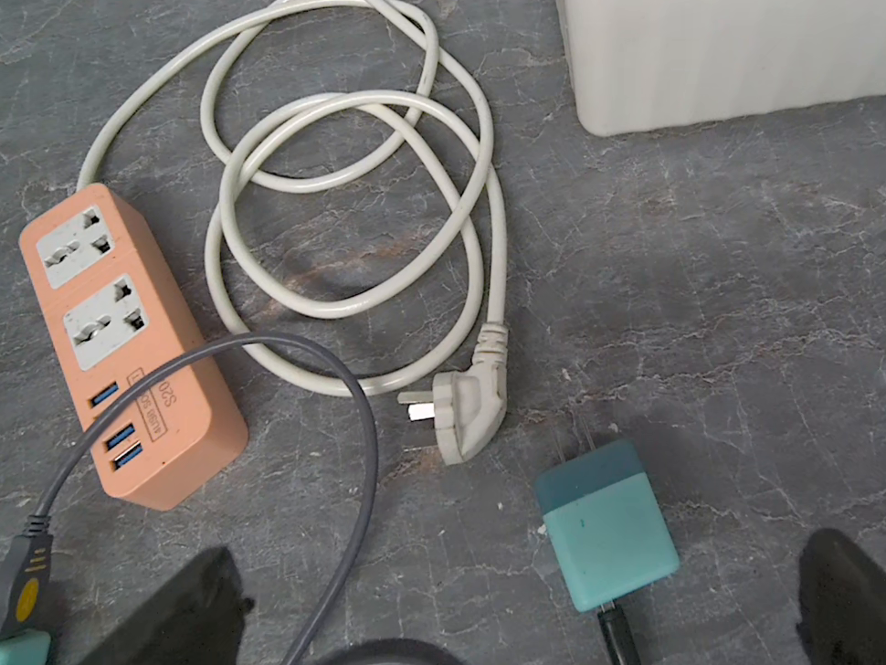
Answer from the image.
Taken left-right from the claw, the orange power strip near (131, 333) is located 6.9 inches left.
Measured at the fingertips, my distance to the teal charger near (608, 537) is 5.6 inches.
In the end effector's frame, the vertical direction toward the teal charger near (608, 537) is down.
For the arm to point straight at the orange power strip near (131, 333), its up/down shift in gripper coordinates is 2.8 inches down.
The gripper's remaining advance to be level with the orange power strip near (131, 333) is 6.8 inches.
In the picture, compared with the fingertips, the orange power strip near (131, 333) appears higher.
